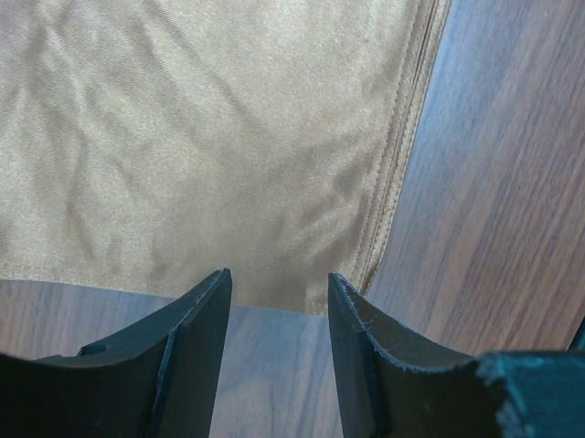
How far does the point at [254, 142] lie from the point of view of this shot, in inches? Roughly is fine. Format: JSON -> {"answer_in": 7}
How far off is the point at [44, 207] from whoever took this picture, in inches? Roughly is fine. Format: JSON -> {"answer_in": 6}
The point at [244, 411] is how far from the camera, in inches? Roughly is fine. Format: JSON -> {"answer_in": 8}
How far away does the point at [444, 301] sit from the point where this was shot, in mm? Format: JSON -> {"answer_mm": 192}
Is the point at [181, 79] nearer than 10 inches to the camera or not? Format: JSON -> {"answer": true}
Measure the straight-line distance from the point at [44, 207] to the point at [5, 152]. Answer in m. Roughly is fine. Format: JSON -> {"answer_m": 0.03}
